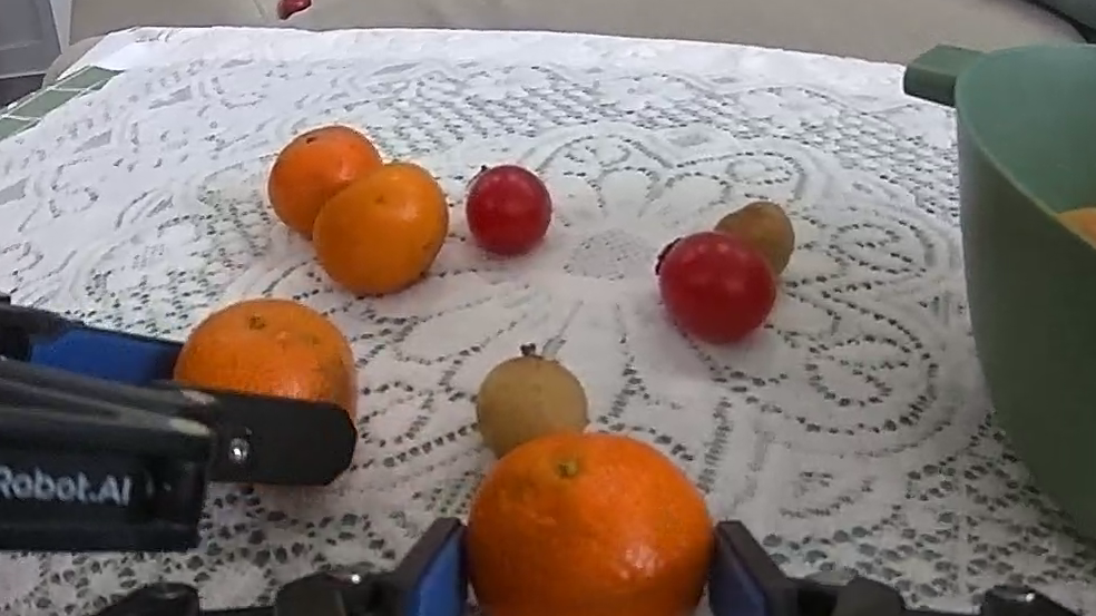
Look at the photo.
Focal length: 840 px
(1) Looking at the picture, what's the actual width of the red fruit @ (720, 286)? Round it.
Solution: The width of the red fruit @ (720, 286) is 3 cm.
(2) How far is the red fruit @ (720, 286) located from the yellow fruit @ (528, 397)? Round it.
Solution: Straight-line distance, the red fruit @ (720, 286) to the yellow fruit @ (528, 397): 7 cm.
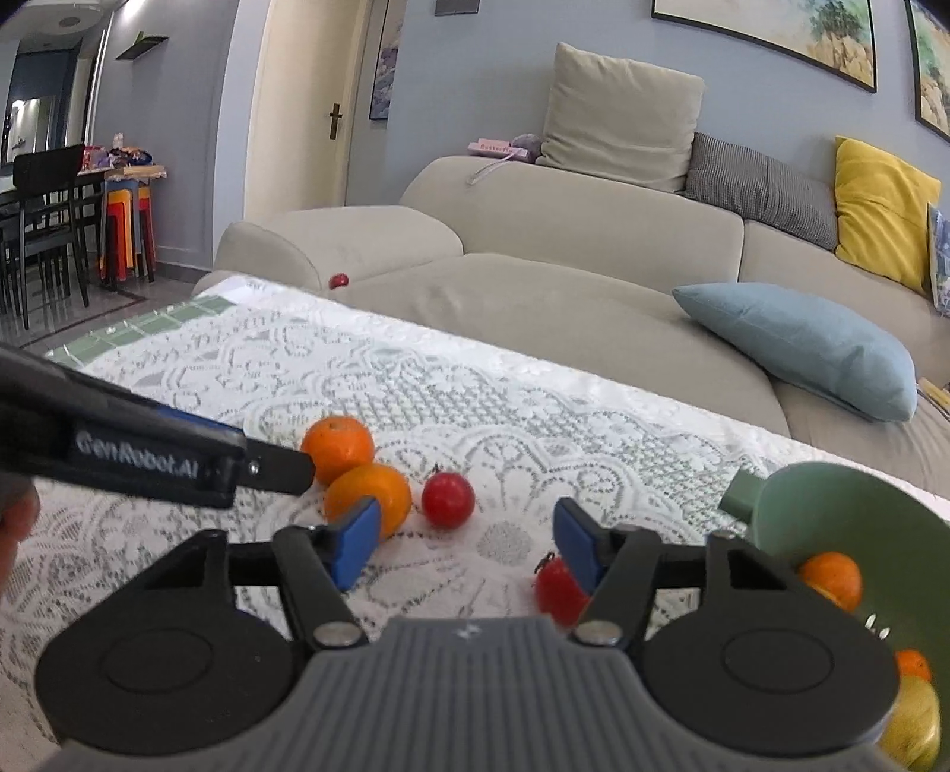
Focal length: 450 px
(3) How far is the red fruit @ (446, 494) located from the green bowl @ (816, 508)? Round it.
Solution: Straight-line distance, the red fruit @ (446, 494) to the green bowl @ (816, 508): 21 cm.
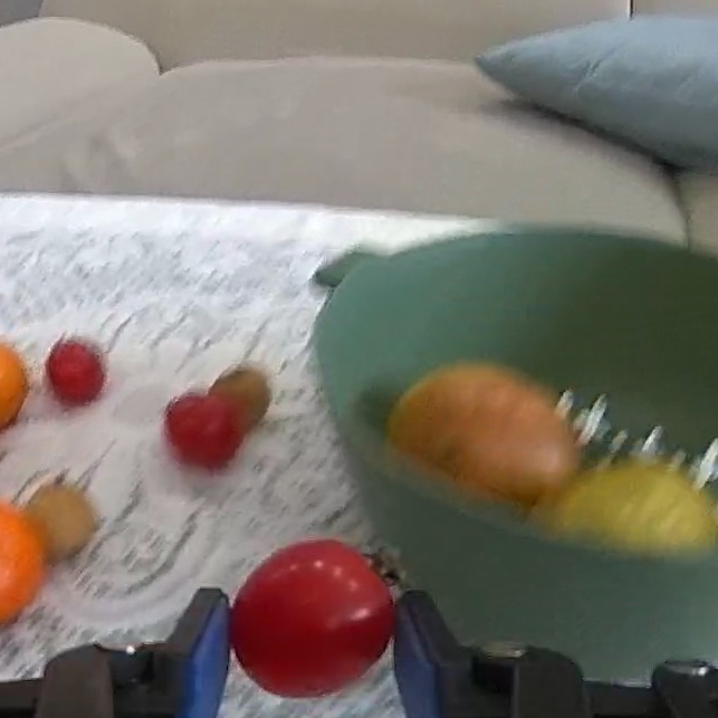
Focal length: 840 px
(4) How far is the green bowl @ (693, 347) located from the yellow fruit @ (625, 504)? Round it.
Solution: Straight-line distance, the green bowl @ (693, 347) to the yellow fruit @ (625, 504): 14 cm.
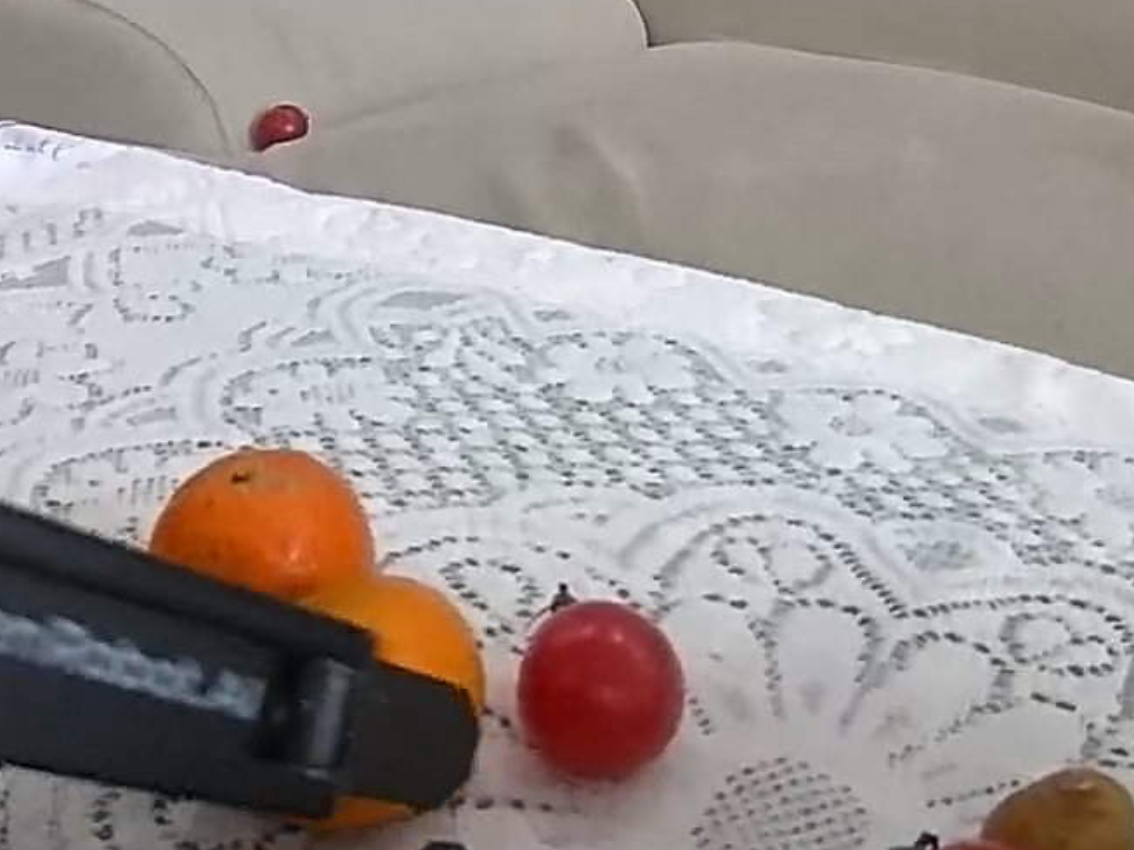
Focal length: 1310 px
(5) How far is the orange @ (276, 521) located from the red fruit @ (604, 686)? Round it.
Solution: Straight-line distance, the orange @ (276, 521) to the red fruit @ (604, 686): 7 cm.
